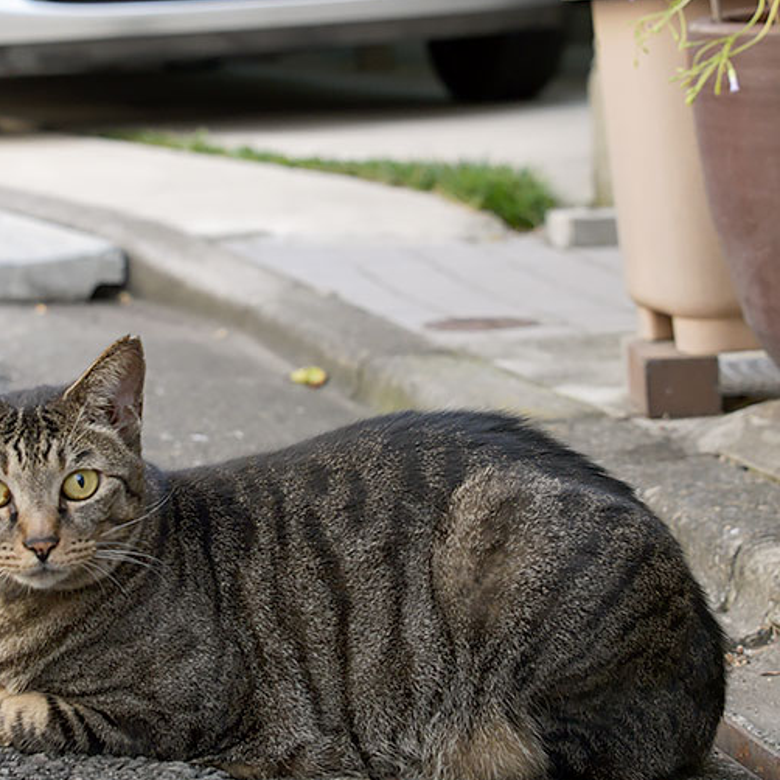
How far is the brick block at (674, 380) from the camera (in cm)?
367.8
